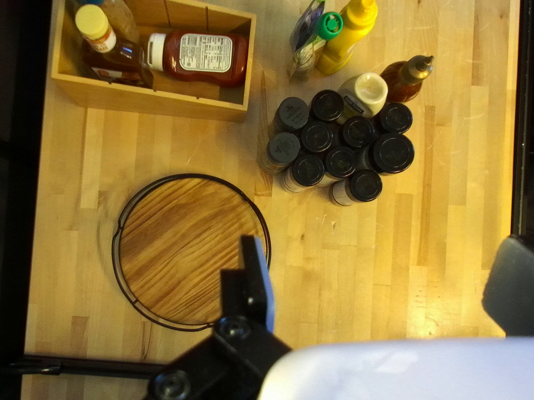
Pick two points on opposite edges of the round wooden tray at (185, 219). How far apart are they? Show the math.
Physical size ≈ 24.5 cm
Edge pixels: (132, 304), (238, 189)
Size in the image = √((238 − 132)² + (304 − 189)²) = 156 px
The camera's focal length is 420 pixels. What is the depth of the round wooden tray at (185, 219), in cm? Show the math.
Distance = focal length × physical size / size in the image = 420 × 24.5 / 156 = 66.0 cm
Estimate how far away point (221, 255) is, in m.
0.65
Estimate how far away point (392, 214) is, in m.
0.67
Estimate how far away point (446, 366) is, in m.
0.07
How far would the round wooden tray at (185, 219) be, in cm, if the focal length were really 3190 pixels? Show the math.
Distance = focal length × physical size / size in the image = 3190 × 24.5 / 156 = 501.0 cm
